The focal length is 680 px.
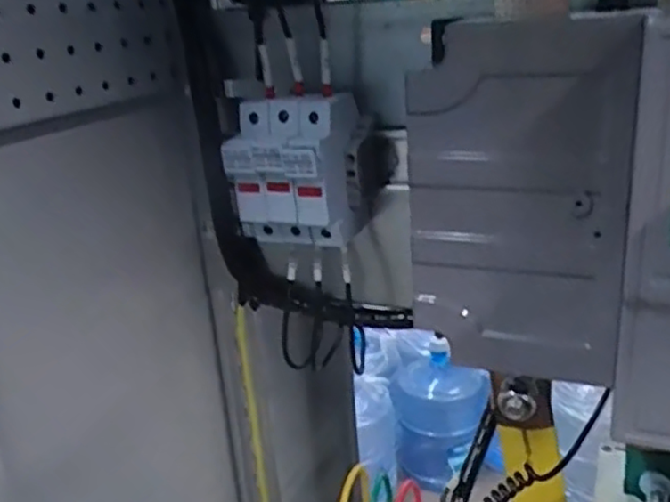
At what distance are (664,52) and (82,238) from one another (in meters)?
0.34

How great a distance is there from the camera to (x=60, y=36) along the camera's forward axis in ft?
1.11

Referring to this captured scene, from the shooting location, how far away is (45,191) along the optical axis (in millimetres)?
378

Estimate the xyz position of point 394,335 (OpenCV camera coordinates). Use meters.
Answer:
(0.194, 0.275, 2.221)

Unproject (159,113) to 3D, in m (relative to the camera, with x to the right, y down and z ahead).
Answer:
(-0.109, -0.085, 0.420)

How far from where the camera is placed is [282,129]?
0.35 meters

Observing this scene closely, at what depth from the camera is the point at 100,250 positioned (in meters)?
0.44

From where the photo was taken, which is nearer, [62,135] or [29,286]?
[62,135]

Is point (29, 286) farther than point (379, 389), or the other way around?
point (379, 389)

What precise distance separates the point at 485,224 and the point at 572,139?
51 mm

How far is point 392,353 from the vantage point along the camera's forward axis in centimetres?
220.4

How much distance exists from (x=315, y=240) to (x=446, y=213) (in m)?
0.09

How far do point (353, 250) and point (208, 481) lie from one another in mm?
227

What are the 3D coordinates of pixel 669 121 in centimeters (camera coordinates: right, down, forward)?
(10.7, -4.1, 21.7)

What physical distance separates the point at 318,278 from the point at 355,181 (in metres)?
0.07

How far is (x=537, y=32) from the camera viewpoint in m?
0.27

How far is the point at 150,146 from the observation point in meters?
0.43

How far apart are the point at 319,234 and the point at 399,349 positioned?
1.89 m

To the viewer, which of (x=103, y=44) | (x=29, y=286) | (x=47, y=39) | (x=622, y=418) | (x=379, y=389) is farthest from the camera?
(x=379, y=389)

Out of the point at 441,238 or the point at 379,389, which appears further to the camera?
the point at 379,389

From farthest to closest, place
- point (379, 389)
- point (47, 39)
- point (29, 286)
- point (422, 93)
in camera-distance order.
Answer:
1. point (379, 389)
2. point (29, 286)
3. point (47, 39)
4. point (422, 93)

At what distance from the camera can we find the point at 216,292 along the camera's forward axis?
0.48 m

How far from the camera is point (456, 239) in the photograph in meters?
0.31
